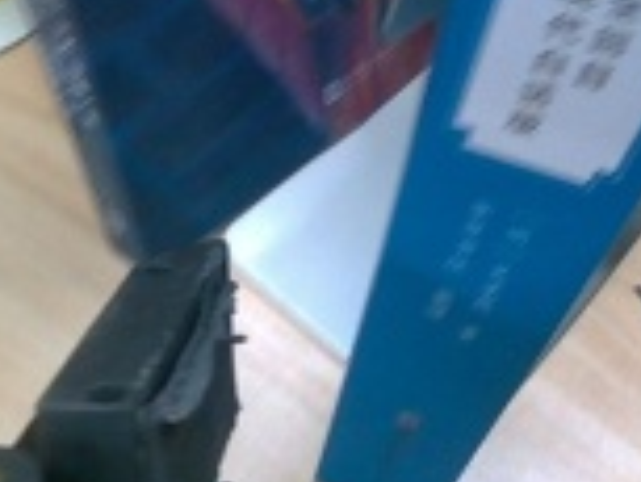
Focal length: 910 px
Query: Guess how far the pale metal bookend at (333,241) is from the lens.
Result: 24.3 centimetres or so.
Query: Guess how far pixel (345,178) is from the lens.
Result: 25.5 centimetres or so.
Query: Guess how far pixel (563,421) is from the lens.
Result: 22.5 centimetres or so.
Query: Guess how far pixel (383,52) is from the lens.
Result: 26.3 centimetres or so.
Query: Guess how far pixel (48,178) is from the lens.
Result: 24.3 centimetres or so.
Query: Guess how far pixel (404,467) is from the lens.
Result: 18.3 centimetres or so.
